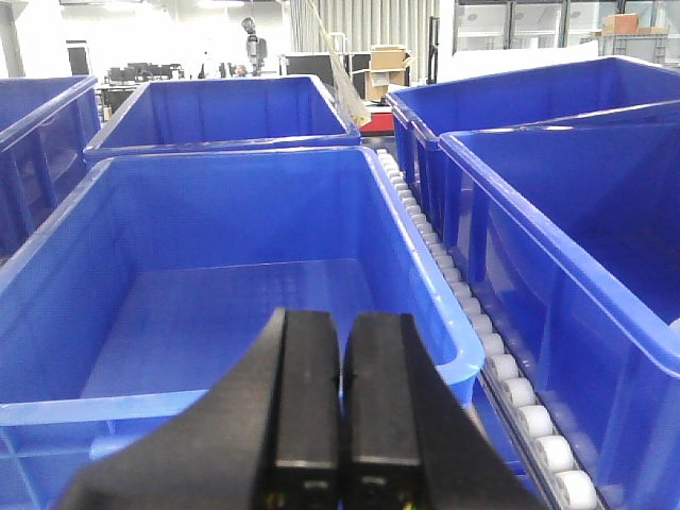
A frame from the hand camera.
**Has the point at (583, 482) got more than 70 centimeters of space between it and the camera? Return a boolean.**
False

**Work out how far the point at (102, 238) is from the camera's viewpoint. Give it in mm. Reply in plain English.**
From the viewpoint of this photo, the point at (102, 238) is 564 millimeters away.

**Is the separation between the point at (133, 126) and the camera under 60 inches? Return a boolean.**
True

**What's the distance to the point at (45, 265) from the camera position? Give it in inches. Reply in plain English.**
The camera sees the point at (45, 265) at a depth of 17.0 inches.

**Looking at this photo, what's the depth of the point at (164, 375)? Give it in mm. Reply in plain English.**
Looking through the camera, the point at (164, 375) is about 508 millimeters away.

